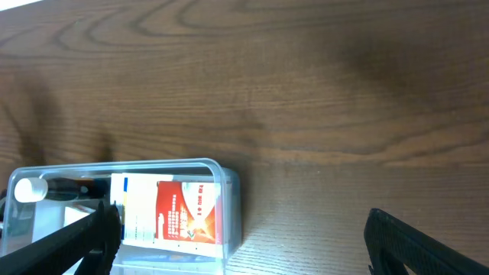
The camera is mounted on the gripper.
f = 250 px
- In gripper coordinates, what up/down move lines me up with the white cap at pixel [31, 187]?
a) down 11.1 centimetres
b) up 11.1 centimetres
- a
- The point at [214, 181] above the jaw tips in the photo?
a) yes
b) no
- a
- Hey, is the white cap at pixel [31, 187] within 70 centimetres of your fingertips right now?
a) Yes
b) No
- a
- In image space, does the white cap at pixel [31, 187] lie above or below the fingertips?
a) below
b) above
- b
